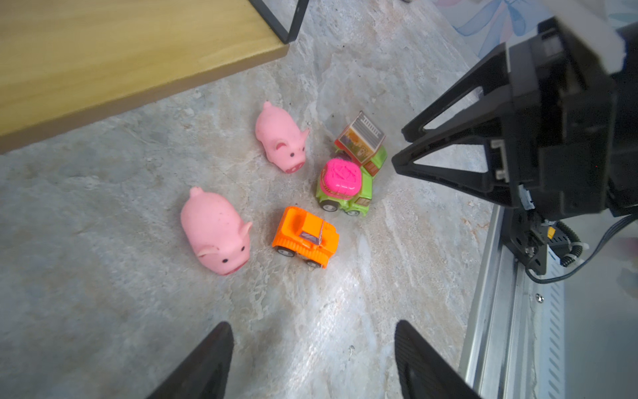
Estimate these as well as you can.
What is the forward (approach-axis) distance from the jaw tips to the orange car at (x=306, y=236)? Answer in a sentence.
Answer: The along-axis distance from the fingertips to the orange car at (x=306, y=236) works out to 2.2 inches.
